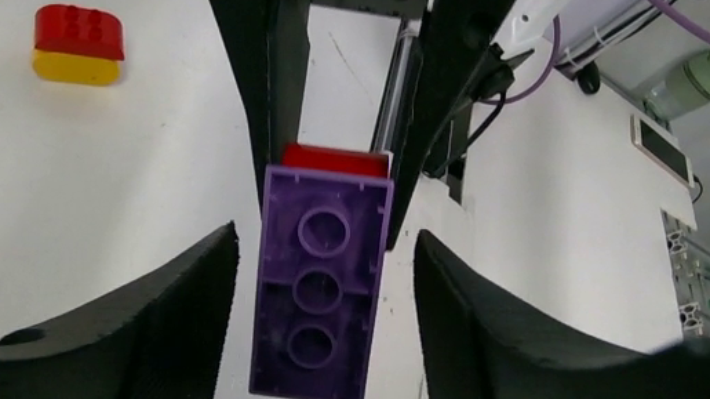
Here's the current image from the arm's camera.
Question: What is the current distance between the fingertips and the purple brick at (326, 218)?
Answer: 16 millimeters

